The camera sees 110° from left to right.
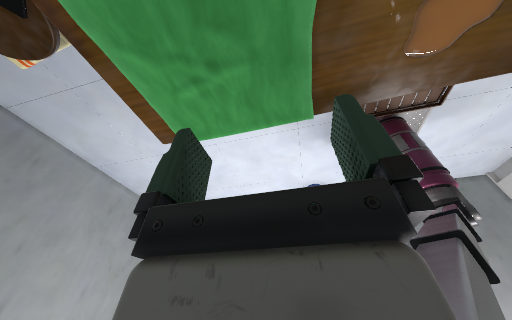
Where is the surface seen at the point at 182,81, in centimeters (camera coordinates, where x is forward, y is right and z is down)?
(26.4, -10.8, -11.5)

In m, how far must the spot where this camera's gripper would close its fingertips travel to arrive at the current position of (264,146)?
1.678

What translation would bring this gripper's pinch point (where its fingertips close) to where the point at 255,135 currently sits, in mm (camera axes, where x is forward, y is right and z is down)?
(1558, -10, -211)

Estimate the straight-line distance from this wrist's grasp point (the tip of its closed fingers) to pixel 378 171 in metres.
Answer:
0.076

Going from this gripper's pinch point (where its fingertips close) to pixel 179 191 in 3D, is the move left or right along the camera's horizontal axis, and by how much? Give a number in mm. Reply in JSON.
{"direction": "left", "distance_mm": 48}

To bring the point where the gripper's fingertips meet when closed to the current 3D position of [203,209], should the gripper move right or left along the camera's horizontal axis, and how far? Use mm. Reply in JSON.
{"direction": "left", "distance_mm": 26}

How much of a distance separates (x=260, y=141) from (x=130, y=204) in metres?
1.981

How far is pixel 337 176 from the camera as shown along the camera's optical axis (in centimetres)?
221.4

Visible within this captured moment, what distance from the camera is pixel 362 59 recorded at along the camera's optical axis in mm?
245

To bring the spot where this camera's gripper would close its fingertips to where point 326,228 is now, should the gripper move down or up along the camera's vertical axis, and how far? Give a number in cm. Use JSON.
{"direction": "down", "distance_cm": 4.0}

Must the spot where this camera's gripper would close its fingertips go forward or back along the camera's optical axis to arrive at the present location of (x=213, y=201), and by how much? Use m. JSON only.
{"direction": "back", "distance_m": 0.057}

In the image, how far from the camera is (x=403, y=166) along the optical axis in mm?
68

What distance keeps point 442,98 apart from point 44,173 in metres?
3.092

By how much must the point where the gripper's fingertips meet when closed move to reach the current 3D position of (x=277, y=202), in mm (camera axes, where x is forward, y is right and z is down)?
(-65, 3, 34)

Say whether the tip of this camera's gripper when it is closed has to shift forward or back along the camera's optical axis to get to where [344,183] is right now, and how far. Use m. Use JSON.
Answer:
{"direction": "back", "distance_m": 0.066}

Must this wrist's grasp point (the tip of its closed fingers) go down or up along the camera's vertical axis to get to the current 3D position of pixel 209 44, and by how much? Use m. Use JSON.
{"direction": "up", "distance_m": 0.127}

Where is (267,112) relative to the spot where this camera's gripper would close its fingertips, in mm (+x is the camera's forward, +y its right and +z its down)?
(177, 15, -62)

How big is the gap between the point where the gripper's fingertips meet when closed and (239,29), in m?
0.164

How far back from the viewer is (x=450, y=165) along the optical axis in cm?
206.1

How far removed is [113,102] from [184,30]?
1.607m
